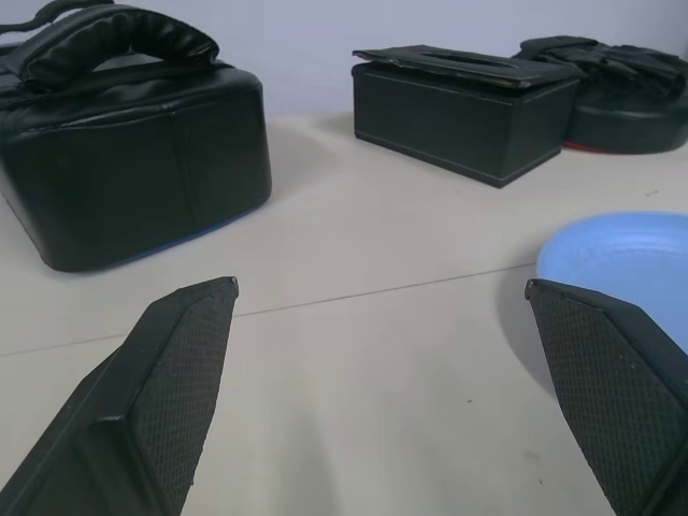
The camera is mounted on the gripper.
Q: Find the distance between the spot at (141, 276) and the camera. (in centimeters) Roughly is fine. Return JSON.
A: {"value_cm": 30}
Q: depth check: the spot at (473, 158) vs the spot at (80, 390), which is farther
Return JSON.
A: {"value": "spot at (473, 158)"}
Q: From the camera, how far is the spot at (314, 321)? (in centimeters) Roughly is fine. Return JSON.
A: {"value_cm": 25}
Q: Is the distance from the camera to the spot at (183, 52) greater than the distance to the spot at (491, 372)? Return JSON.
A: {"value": true}
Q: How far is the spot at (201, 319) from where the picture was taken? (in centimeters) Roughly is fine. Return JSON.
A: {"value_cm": 8}
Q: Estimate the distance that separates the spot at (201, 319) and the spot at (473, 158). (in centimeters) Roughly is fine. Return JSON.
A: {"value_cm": 36}
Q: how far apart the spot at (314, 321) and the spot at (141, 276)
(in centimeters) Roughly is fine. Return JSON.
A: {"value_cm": 14}
